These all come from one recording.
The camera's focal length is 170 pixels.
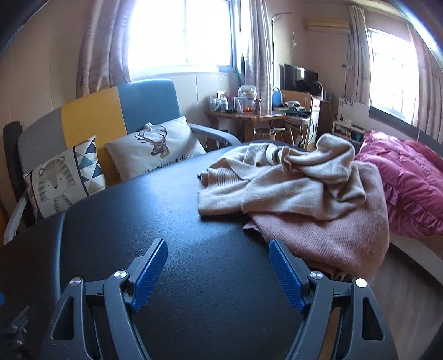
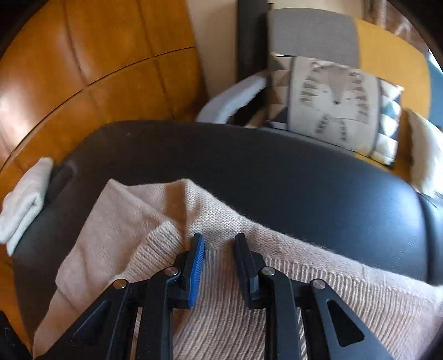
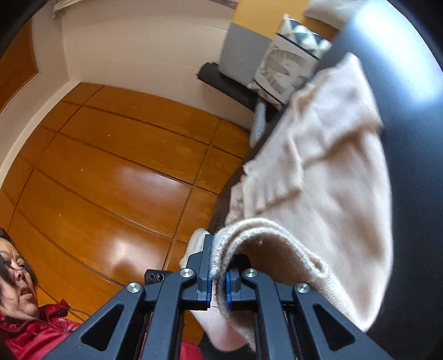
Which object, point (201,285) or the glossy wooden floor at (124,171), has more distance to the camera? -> the glossy wooden floor at (124,171)
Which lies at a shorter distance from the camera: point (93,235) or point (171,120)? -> point (93,235)
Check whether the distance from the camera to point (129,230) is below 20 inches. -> no
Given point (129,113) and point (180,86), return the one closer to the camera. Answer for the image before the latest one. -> point (129,113)
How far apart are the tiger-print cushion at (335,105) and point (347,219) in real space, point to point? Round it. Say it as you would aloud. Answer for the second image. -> nineteen inches
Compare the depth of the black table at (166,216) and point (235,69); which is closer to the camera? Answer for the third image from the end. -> the black table at (166,216)
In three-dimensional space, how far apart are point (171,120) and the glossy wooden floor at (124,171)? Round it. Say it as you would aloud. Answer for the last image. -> twenty-three inches
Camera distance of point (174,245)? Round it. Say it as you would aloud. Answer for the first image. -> eleven inches
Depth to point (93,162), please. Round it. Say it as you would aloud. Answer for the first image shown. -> twenty-eight inches
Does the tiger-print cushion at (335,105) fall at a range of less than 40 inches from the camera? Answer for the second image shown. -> yes
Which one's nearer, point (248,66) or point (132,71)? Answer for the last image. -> point (248,66)
